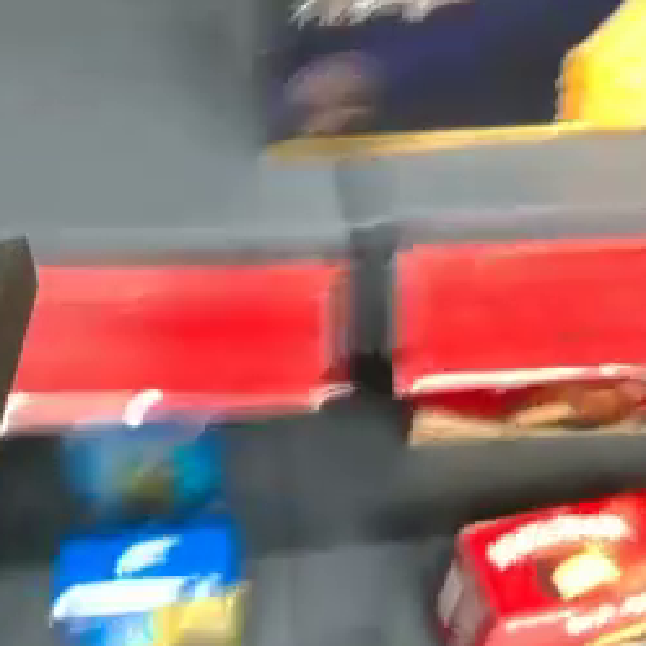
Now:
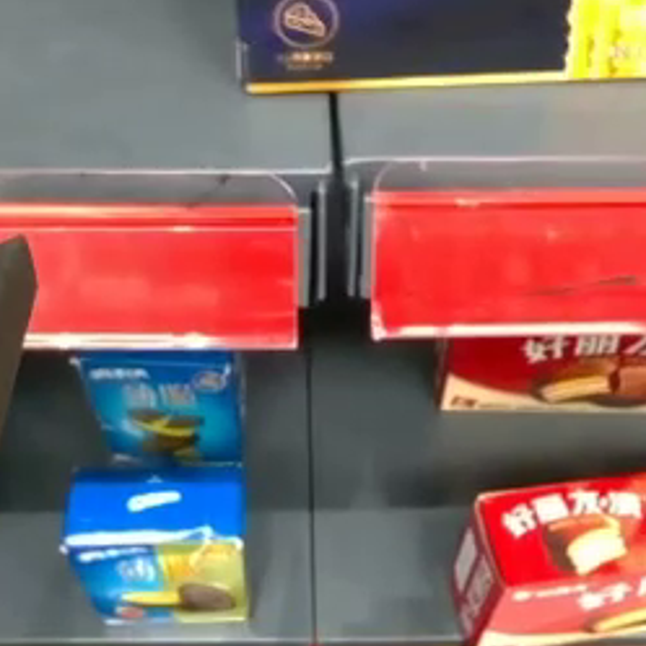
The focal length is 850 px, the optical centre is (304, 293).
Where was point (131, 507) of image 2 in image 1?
[121, 562]
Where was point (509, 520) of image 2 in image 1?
[495, 550]
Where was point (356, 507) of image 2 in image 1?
[338, 546]
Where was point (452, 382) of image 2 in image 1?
[420, 418]
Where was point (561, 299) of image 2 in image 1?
[575, 344]
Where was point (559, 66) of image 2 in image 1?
[553, 122]
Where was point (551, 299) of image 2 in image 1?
[565, 344]
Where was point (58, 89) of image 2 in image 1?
[69, 158]
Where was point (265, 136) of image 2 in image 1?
[281, 199]
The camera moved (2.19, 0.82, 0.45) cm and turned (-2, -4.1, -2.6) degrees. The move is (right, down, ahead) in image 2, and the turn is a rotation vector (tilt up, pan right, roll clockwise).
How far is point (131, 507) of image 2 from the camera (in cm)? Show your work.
In image 1: (121, 562)
Lens distortion: small
Corrected for the turn = (121, 562) rotated by (2, 4.1, 2.6) degrees = (174, 519)
Shift in x = 174 - 131 = 43 px
Pixels from centre = 174 - 304 = -130 px
Depth = (focal length · move right - pixels from centre · move ahead) / shift = (850 · 2.19 - (-130) · 0.45) / 43 = (1861.5 - (-58.5)) / 43 = 1920 / 43 = 44.7 cm
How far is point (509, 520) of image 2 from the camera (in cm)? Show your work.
In image 1: (495, 550)
Lens distortion: small
Corrected for the turn = (495, 550) rotated by (2, 4.1, 2.6) degrees = (546, 532)
Shift in x = 546 - 509 = 37 px
Pixels from centre = 546 - 304 = 242 px
Depth = (focal length · move right - pixels from centre · move ahead) / shift = (850 · 2.19 - 242 · 0.45) / 37 = (1861.5 - 108.9) / 37 = 1752.6 / 37 = 47.4 cm
